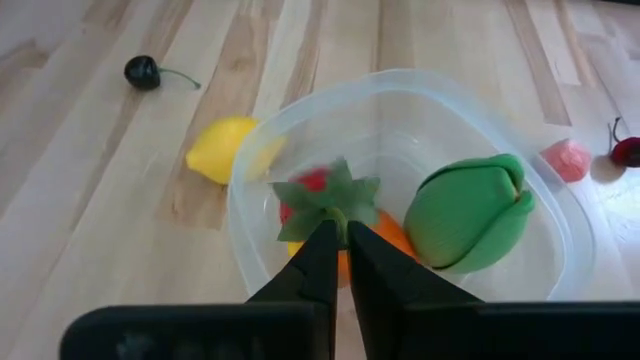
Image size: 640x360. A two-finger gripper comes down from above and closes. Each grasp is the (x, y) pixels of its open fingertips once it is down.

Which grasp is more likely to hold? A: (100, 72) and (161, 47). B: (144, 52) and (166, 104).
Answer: B

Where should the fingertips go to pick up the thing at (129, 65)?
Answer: [[141, 53], [151, 108]]

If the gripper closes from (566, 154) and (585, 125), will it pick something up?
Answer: No

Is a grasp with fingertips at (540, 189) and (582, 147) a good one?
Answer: Yes

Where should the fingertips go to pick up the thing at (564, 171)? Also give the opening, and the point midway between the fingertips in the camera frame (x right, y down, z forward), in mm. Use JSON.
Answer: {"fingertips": [[525, 155], [592, 168]], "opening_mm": 51, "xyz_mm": [180, -12, 243]}

